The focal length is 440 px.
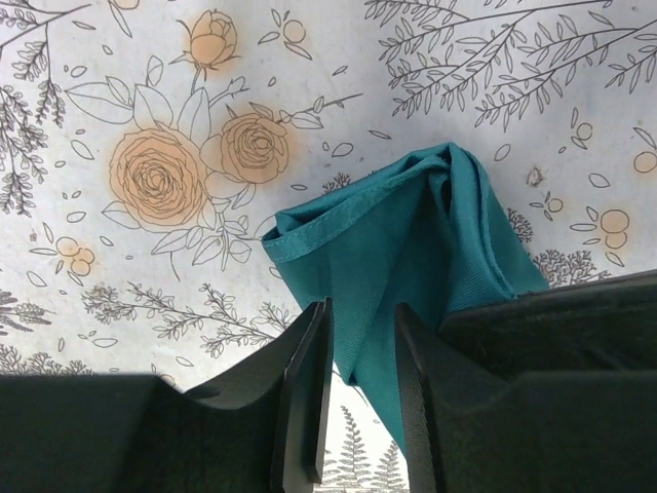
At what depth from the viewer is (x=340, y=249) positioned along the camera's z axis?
0.152 meters

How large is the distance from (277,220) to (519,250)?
9.1 cm

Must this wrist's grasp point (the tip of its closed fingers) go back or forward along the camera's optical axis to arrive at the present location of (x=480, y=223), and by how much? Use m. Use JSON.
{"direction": "back", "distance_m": 0.024}

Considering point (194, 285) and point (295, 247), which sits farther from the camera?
point (194, 285)

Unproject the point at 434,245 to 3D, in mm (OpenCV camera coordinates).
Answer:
(37, 0, 149)

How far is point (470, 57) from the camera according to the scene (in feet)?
0.497

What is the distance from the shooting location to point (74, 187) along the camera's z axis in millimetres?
185

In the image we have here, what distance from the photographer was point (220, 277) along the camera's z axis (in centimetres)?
18.9

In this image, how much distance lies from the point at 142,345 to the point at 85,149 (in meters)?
0.086

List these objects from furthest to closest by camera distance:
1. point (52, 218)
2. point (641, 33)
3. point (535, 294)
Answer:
point (52, 218) → point (641, 33) → point (535, 294)

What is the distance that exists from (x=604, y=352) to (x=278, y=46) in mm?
140

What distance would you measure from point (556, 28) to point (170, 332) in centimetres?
19.3

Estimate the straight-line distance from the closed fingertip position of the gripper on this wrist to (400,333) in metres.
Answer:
0.038

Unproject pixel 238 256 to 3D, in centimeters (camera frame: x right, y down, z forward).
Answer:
(-3.6, 0.4, 18.5)

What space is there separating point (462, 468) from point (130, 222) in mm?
169

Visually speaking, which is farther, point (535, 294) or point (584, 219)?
point (584, 219)

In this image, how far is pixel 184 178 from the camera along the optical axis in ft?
0.583

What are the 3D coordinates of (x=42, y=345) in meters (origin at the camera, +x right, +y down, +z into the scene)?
(-0.129, 0.045, 0.210)

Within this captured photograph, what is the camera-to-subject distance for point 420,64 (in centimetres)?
15.4

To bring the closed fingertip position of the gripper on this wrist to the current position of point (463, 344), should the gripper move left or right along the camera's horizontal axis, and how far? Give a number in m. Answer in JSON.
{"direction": "right", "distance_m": 0.023}

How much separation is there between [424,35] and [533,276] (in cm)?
9.5

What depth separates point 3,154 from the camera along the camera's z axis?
184mm

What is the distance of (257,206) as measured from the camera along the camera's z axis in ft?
0.582

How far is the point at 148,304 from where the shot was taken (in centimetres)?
19.7

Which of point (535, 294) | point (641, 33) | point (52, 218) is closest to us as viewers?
point (535, 294)

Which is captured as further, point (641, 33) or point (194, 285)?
point (194, 285)

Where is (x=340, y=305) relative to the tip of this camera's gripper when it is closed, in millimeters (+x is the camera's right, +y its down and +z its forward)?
(-7, 1, 12)
